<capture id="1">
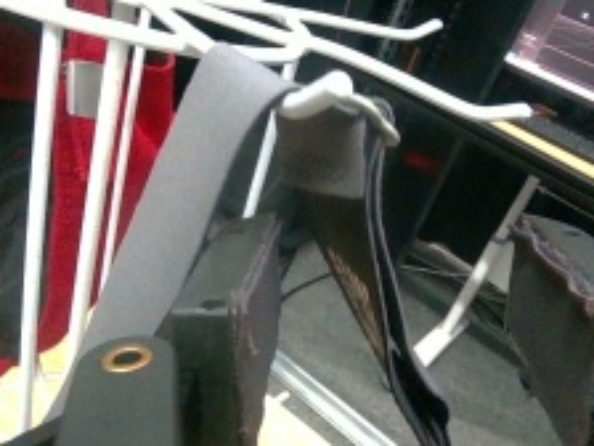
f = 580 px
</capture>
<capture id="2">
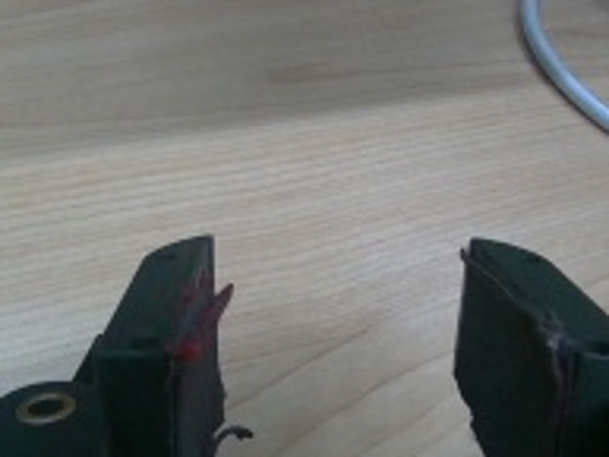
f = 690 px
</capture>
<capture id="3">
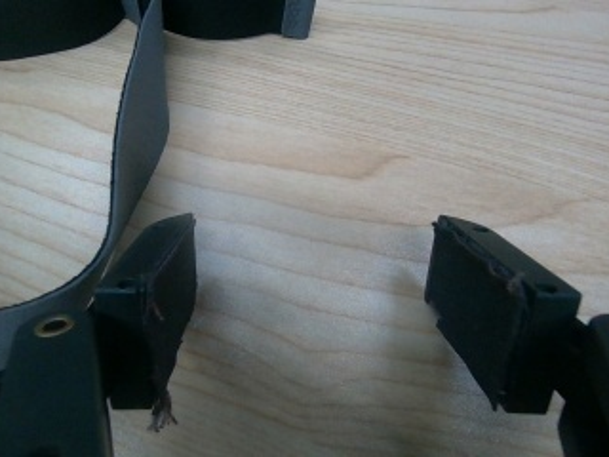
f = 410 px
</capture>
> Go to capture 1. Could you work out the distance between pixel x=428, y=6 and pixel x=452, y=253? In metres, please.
About 0.87 meters.
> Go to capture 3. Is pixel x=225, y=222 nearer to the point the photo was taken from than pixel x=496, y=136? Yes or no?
Yes.
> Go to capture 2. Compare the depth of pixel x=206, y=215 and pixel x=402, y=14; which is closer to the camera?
Pixel x=206, y=215.
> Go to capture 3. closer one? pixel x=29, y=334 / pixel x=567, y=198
Pixel x=29, y=334.
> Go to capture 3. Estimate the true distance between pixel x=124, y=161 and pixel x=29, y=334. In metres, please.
About 0.05 meters.
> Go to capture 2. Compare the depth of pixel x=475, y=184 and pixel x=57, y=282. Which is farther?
Pixel x=475, y=184.
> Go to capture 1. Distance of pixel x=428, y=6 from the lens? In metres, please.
About 1.86 meters.
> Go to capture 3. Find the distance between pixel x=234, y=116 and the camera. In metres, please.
About 0.14 meters.
